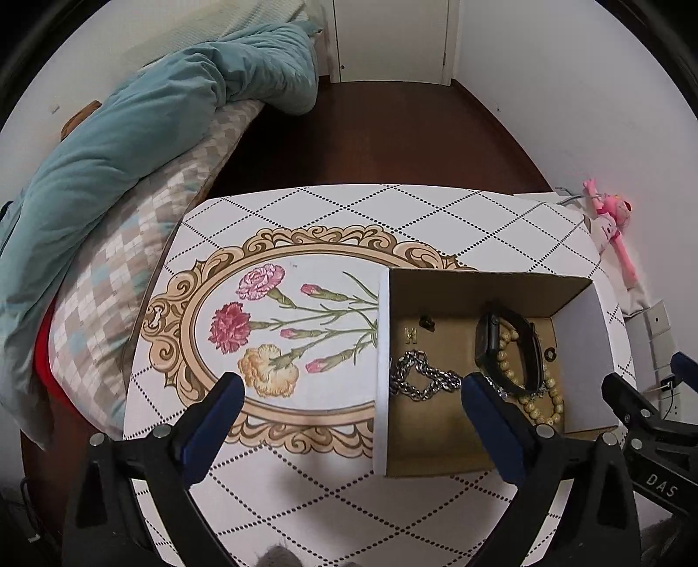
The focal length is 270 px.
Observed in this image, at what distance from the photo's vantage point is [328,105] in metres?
1.30

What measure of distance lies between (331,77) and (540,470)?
2213 mm

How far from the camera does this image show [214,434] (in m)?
0.08

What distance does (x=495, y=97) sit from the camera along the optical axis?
3.352 ft

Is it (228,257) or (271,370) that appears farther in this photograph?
(228,257)

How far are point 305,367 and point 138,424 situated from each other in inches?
7.24

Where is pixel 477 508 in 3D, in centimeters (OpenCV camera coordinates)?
(9.6, 16.2, 13.9)

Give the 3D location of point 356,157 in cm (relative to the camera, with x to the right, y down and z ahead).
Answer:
(1.9, -58.3, 101.5)

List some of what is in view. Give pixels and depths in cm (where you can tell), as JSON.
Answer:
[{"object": "beige bead bracelet", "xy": [548, 404]}, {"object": "teal duvet", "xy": [131, 144]}, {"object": "silver chain", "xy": [421, 382]}, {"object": "open cardboard box", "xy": [383, 375], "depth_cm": 12.8}, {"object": "black watch", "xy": [508, 349], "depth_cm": 19.4}]

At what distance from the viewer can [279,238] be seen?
0.26 metres

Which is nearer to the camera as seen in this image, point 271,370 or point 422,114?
point 271,370

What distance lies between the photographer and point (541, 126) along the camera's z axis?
739 millimetres

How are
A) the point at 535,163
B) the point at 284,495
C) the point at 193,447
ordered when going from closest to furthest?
the point at 193,447 < the point at 284,495 < the point at 535,163

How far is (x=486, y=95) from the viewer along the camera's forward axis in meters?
1.11

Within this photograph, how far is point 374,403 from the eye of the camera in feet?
0.61

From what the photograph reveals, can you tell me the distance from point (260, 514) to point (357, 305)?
193mm

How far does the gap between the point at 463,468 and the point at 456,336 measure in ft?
0.38

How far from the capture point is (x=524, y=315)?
0.656 feet
